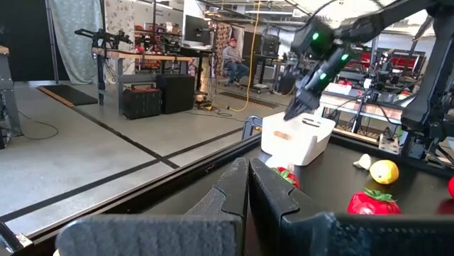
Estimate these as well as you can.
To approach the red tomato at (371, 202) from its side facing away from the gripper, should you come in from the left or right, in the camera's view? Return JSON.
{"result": "right"}

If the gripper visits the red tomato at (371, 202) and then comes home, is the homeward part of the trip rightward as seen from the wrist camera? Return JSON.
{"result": "no"}

